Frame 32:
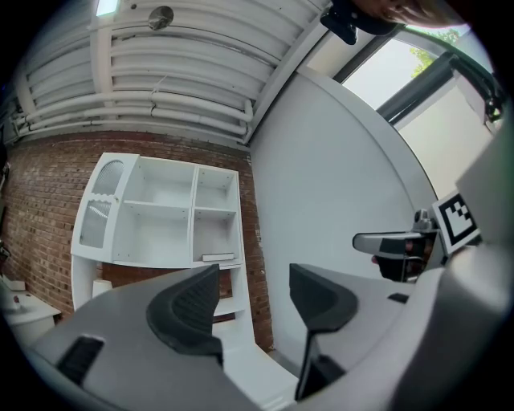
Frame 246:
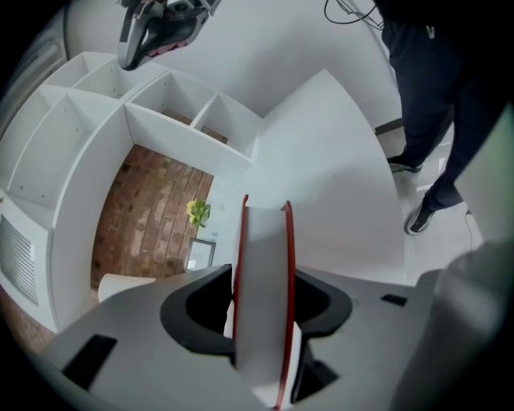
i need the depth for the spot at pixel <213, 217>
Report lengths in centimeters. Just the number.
52.6
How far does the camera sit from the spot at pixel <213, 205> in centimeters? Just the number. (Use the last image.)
54.2
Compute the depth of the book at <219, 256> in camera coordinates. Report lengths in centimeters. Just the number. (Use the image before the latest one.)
58.9
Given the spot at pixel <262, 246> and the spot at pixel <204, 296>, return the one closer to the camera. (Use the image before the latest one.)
spot at pixel <204, 296>
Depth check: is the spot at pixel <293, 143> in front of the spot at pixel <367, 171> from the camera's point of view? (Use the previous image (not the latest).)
No.
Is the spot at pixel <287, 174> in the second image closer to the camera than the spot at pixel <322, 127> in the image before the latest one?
Yes.
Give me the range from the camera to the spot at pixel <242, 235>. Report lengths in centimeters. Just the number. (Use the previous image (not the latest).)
72.5
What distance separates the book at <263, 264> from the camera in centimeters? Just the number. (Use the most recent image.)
8.2
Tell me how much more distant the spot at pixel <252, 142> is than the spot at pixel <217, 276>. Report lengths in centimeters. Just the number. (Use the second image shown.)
43.3
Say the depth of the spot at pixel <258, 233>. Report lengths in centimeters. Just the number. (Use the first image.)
113.3
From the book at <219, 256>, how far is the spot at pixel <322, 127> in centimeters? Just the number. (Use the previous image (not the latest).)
96.6
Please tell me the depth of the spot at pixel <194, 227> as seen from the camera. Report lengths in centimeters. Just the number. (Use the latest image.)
55.9
